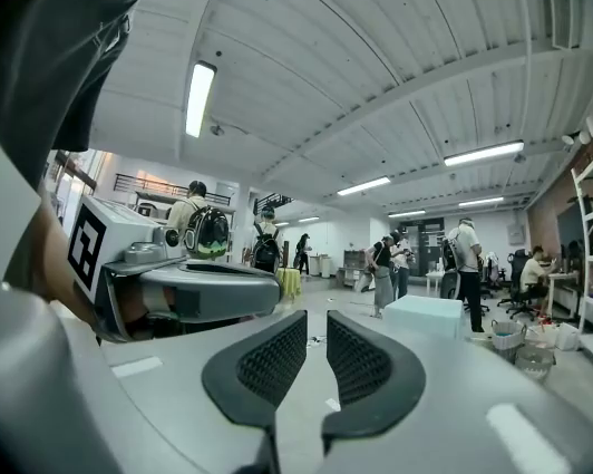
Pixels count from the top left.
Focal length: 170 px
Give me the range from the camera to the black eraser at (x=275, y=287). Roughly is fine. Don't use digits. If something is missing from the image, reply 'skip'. skip
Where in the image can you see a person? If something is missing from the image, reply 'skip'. (x=464, y=255)
